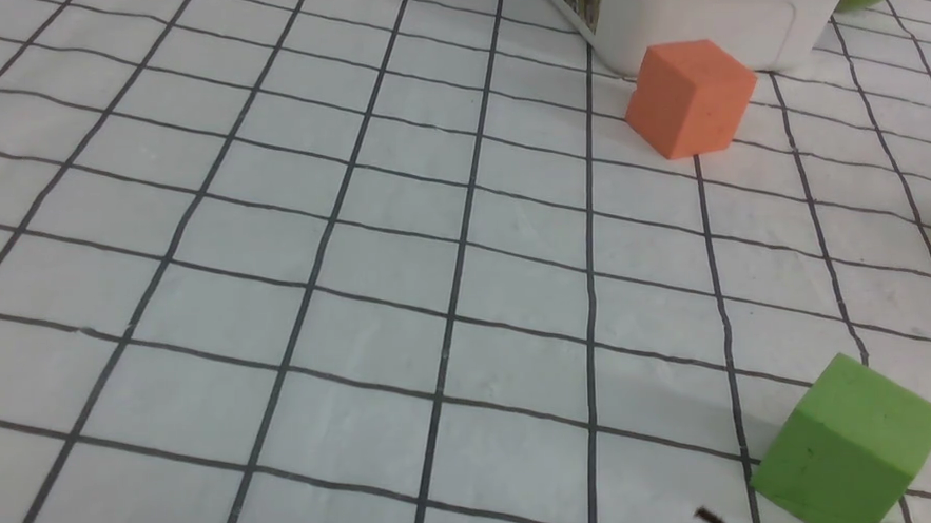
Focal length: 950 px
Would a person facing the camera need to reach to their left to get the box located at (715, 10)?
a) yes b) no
a) yes
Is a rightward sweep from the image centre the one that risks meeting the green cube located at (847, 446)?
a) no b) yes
b) yes
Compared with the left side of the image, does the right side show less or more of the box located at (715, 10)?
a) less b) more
b) more
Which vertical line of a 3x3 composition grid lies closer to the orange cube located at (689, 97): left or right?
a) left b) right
b) right
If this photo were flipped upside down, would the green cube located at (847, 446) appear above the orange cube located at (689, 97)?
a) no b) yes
b) yes
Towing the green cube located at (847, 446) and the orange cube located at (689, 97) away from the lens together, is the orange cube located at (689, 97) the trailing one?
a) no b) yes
a) no
